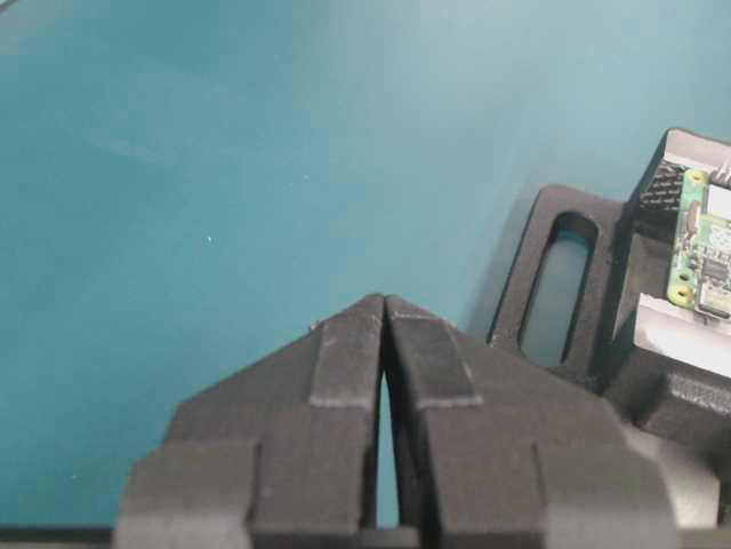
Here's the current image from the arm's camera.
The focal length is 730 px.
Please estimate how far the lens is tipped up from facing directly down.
37°
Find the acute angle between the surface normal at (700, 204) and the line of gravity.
8°
